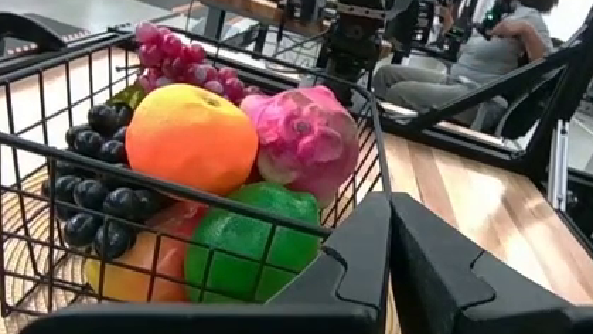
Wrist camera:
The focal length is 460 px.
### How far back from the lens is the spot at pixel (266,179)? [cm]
It's about 29.7 cm away.

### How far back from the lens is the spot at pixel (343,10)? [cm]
It's 57.2 cm away.

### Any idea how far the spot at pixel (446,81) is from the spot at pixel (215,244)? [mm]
Straight line: 1978 mm.

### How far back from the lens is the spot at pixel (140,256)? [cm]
Maybe 27.6 cm.

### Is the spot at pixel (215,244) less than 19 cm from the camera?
No.

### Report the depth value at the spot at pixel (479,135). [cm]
80.5 cm, roughly.

